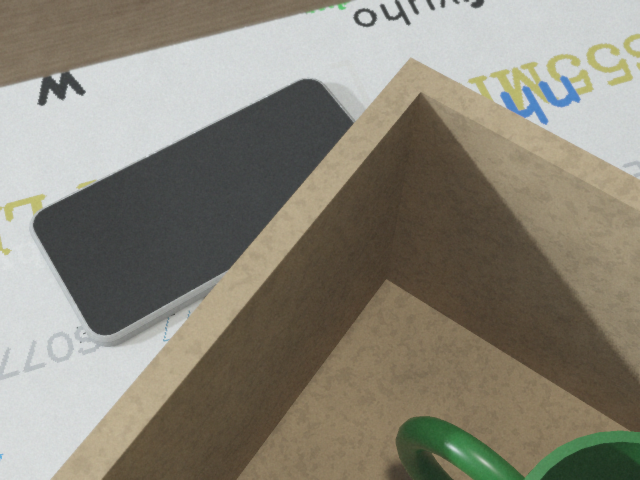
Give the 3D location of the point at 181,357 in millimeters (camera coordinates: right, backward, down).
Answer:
(-32, -198, 27)

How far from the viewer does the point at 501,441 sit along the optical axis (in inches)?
12.13

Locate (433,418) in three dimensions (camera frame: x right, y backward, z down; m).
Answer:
(0.033, -0.246, 0.051)

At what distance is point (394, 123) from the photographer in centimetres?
23.1

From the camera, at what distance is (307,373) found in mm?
307

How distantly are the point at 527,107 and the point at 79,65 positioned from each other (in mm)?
1346

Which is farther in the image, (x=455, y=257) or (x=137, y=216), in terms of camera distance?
(x=137, y=216)

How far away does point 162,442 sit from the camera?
8.14 inches

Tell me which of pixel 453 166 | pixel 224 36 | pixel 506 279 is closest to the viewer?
pixel 453 166

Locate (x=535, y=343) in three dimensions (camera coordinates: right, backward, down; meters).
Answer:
(0.077, -0.305, 0.037)

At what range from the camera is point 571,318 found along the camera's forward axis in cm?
27.7

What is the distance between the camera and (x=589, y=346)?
0.931ft

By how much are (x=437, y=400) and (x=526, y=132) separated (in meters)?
0.123

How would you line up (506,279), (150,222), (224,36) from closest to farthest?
(506,279) < (150,222) < (224,36)

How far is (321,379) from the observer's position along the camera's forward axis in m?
0.318

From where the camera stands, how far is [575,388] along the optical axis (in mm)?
312

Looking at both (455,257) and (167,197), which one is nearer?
(455,257)

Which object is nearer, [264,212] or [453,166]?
[453,166]

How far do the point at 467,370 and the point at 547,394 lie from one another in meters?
0.030

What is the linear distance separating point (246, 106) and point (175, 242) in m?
0.073

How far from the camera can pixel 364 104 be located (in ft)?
1.262

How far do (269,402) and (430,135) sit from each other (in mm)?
102
